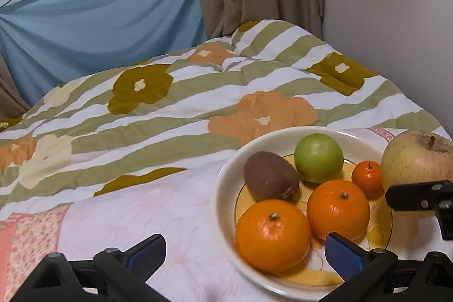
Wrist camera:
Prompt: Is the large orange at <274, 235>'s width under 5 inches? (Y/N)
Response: Y

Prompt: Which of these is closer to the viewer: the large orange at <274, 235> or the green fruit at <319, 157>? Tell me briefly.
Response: the large orange

